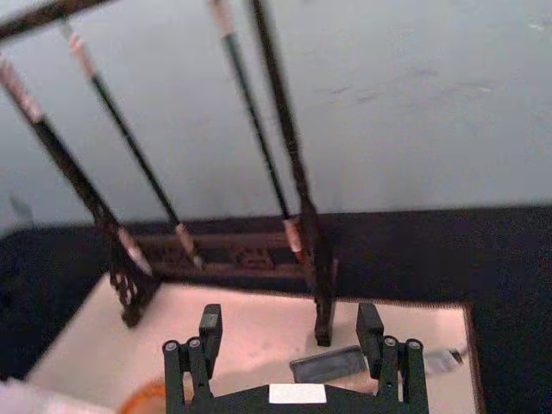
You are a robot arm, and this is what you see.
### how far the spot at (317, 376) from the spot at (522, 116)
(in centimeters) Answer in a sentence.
It's about 34 cm.

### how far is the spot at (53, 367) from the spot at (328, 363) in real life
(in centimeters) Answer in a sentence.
My estimate is 36 cm.

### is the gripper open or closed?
open

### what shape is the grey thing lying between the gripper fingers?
rectangular block

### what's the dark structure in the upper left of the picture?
a rack with rods hanging from it

